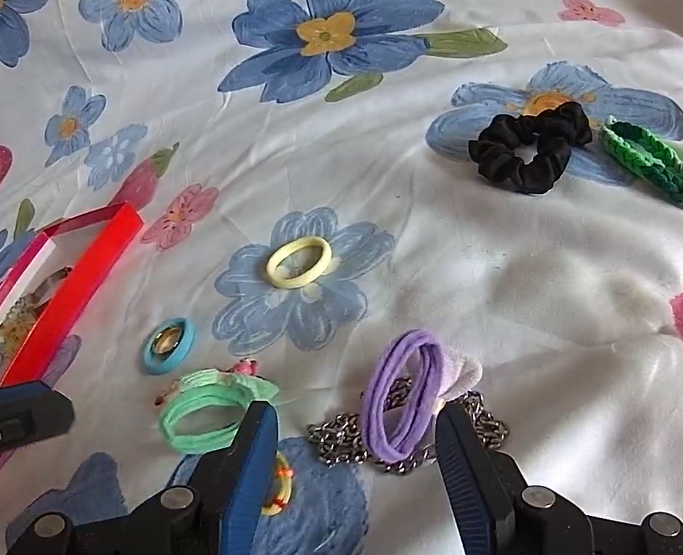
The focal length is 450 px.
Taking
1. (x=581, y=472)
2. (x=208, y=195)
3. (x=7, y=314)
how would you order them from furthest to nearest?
(x=7, y=314) > (x=208, y=195) > (x=581, y=472)

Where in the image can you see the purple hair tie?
(406,390)

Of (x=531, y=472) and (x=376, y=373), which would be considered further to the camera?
(x=376, y=373)

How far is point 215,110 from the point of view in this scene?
1.570 ft

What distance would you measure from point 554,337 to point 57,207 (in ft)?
2.014

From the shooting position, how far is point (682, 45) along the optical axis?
12.59 inches

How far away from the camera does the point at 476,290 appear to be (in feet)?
0.662

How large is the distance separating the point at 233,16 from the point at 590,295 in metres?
0.559

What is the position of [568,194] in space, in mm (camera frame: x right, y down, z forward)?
(122, -46, 215)

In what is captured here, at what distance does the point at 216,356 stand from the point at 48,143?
0.625 meters

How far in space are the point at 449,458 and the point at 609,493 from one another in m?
0.067

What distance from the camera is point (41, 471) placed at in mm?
210

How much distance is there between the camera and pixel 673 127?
223mm

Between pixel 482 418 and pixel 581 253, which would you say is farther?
pixel 581 253

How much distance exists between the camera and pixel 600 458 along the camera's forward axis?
12.3cm

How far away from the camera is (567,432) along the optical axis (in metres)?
0.134

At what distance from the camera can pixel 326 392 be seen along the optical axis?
7.55 inches

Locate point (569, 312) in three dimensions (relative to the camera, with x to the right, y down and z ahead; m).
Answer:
(0.098, 0.014, 0.174)
